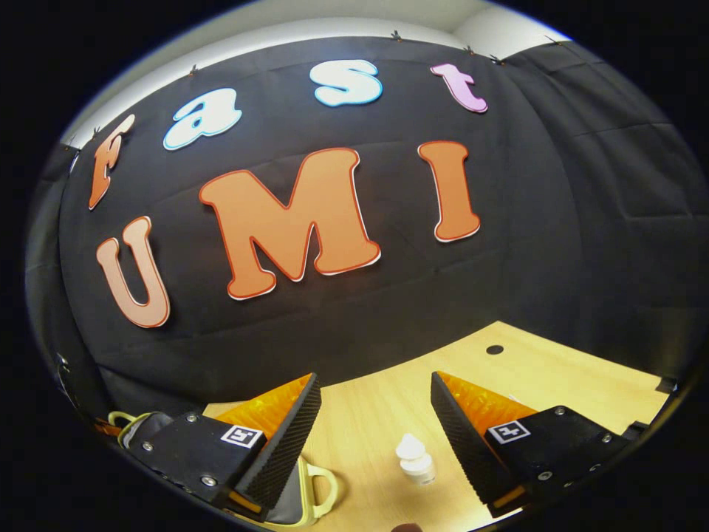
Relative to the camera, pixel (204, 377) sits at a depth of 494 mm.
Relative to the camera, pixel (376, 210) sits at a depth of 520 mm.
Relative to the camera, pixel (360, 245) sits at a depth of 524 mm.
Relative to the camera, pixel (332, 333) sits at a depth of 561 mm.
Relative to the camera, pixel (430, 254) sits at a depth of 581 mm.
